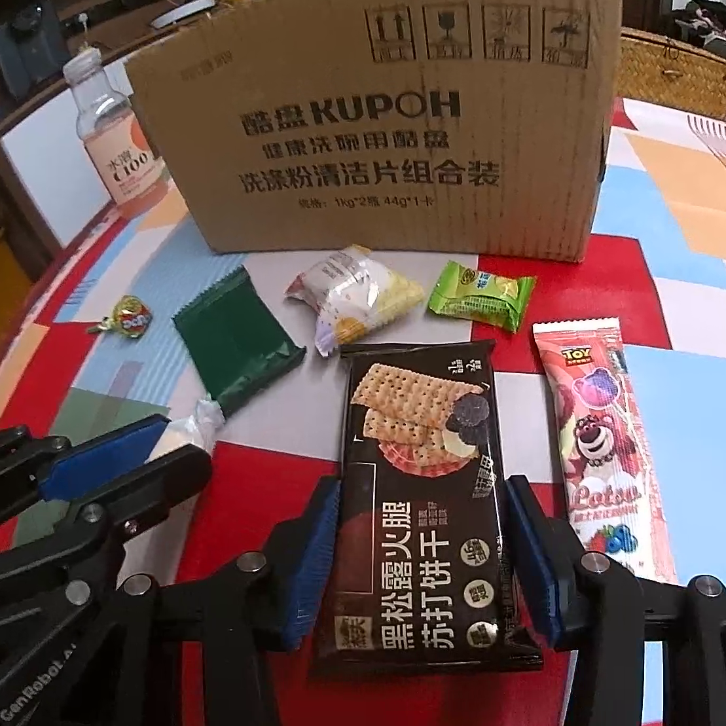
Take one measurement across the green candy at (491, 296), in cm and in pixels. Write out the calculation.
Actual size ≈ 4.4 cm
Edge pixels: (436, 283), (527, 305)
Size in the image = √((527 - 436)² + (305 - 283)²) = 94 px
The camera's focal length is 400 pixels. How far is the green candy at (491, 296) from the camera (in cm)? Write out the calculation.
Depth = focal length · actual size / size in the image = 400 · 4.4 / 94 = 18.7 cm
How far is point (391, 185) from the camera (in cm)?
17.6
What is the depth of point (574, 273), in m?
0.195
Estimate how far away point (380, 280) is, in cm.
16.7
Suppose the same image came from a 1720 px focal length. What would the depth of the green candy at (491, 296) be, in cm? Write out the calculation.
Depth = focal length · actual size / size in the image = 1720 · 4.4 / 94 = 80.5 cm
